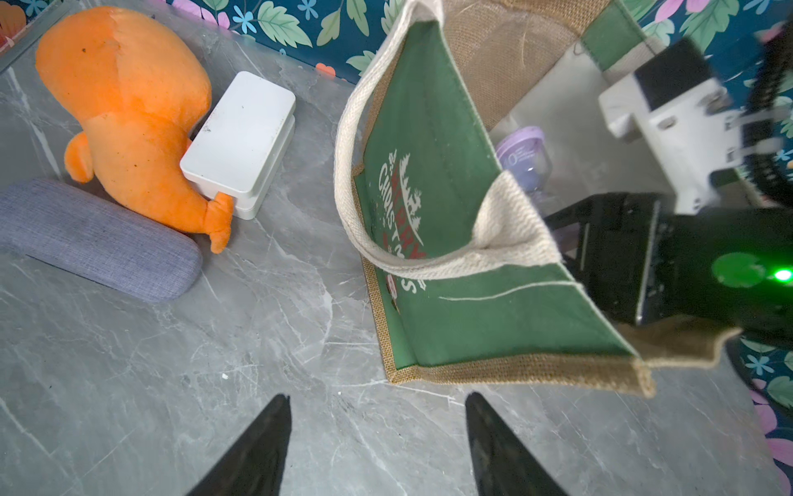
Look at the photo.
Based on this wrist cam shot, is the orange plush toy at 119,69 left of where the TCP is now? Yes.
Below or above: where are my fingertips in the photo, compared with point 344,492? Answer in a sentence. In the photo, the fingertips are above point 344,492.
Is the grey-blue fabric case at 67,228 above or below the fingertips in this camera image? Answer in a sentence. The grey-blue fabric case at 67,228 appears above the fingertips in the camera image.
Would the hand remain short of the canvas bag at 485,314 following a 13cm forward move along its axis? No.
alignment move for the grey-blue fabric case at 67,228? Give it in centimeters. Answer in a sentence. Relative to where the gripper currently aims, the grey-blue fabric case lies 25.7cm left and 0.1cm up.
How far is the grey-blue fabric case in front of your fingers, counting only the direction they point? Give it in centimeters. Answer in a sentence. In the pointing direction, the distance still to close between the jaws and the grey-blue fabric case is 14.5cm.
